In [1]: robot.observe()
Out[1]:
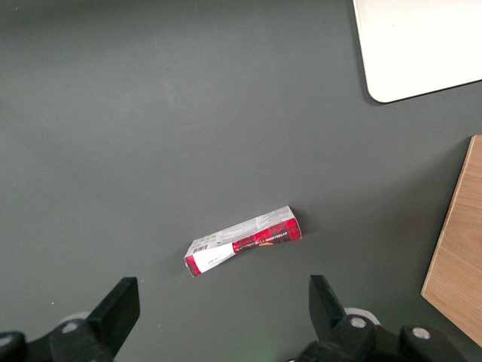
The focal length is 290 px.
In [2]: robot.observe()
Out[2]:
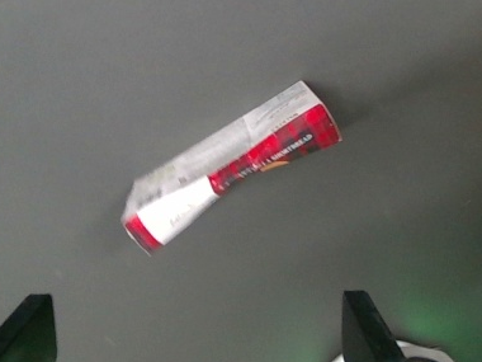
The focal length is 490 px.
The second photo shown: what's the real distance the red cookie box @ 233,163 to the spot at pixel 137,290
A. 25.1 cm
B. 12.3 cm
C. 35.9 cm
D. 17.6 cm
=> A
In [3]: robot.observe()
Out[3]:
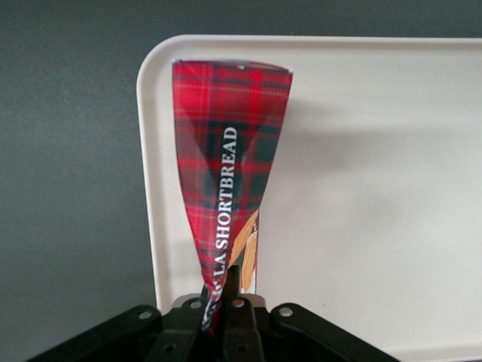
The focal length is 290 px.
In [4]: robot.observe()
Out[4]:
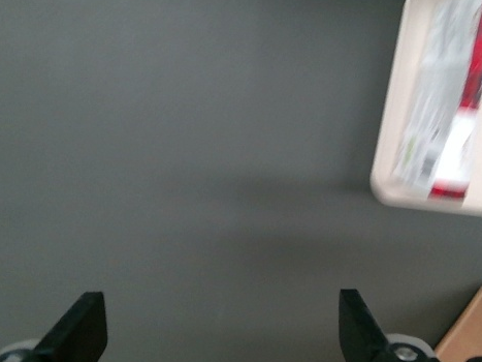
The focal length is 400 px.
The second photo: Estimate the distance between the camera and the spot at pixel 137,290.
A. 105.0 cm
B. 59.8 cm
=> B
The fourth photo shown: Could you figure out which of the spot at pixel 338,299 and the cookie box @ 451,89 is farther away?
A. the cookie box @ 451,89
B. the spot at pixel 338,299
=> B
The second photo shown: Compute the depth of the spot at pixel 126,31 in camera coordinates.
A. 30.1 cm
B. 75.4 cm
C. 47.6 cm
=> C
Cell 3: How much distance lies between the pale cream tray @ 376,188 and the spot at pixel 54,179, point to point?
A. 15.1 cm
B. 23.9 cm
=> B
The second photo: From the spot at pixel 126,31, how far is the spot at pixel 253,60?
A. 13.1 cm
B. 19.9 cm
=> A
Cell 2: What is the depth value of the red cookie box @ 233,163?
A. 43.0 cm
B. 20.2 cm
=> A
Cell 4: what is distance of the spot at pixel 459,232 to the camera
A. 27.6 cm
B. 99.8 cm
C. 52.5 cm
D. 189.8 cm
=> C
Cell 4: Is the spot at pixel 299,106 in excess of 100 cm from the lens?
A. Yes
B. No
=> B
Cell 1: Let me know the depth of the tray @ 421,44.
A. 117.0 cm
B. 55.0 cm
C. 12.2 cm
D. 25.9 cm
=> B
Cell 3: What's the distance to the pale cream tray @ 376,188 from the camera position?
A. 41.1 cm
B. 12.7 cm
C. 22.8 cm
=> C
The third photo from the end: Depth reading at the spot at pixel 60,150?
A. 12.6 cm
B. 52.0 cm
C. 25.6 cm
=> B
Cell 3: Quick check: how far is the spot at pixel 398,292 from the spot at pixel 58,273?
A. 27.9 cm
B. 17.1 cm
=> A
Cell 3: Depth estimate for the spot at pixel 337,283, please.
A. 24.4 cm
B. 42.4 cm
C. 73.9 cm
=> A
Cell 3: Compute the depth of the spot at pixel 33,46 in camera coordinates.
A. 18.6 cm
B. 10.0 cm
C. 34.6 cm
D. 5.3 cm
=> A
